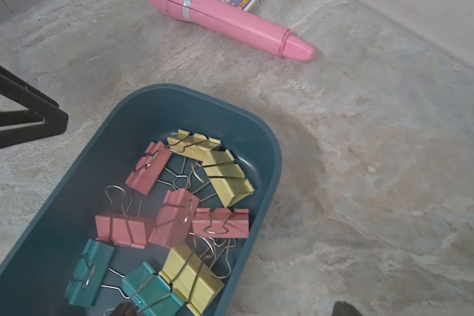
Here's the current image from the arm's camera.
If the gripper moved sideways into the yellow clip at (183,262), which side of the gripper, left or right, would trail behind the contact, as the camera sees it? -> Right
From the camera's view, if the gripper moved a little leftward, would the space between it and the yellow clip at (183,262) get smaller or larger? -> Smaller
